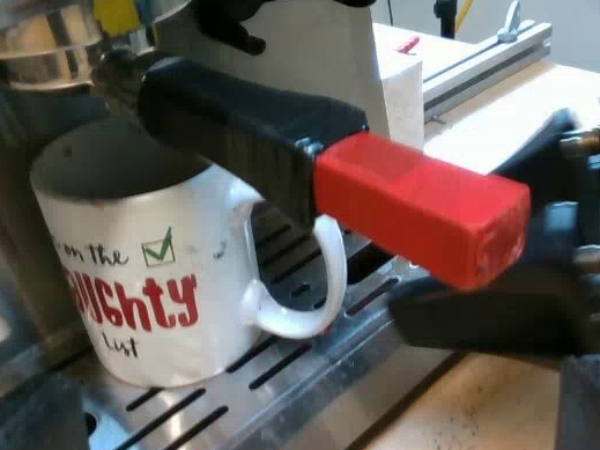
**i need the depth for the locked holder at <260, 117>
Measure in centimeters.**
17.8 cm.

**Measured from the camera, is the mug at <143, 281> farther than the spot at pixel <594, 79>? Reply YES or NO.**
NO.

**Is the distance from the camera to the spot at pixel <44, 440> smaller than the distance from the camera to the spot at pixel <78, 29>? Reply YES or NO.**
YES.

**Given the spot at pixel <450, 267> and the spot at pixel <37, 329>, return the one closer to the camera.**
The spot at pixel <450, 267>.

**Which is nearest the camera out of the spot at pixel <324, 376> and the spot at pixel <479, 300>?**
The spot at pixel <479, 300>.

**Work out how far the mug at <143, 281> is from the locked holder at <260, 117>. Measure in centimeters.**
11.2 cm.

